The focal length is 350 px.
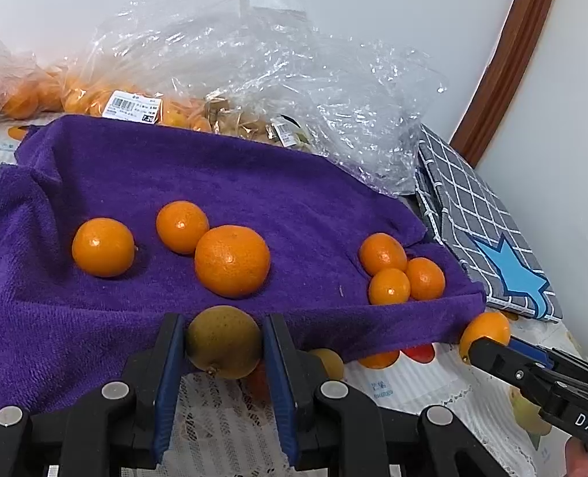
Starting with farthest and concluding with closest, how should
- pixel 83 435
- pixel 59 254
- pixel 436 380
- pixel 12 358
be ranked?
pixel 436 380 → pixel 59 254 → pixel 12 358 → pixel 83 435

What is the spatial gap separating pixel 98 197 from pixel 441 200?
1.251ft

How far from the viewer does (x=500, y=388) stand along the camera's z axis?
0.25 meters

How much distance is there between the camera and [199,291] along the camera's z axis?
7.75 inches

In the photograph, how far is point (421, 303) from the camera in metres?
0.23

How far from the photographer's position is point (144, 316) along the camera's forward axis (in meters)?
0.13

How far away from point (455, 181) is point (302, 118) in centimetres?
26.4

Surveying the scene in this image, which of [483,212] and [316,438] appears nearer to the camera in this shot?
[316,438]

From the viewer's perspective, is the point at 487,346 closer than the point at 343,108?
Yes

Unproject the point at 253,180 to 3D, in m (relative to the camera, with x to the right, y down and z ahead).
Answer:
(-0.038, -0.055, 0.335)

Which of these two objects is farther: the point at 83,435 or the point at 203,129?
the point at 203,129

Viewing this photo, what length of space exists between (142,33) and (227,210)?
25.3cm

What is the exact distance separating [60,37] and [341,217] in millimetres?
395

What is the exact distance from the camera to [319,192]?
0.37m

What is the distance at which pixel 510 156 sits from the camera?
0.62 metres

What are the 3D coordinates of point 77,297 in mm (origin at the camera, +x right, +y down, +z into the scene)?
(-105, 30, 149)

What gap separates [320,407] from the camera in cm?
7.8

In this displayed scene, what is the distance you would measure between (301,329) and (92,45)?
14.71 inches

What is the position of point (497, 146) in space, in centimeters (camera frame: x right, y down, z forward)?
(44.3, -18.7, 65.0)

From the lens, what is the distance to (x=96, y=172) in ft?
0.78

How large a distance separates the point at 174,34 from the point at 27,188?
0.30 m

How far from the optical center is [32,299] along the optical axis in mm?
113

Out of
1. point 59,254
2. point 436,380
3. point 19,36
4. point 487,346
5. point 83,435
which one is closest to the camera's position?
point 83,435
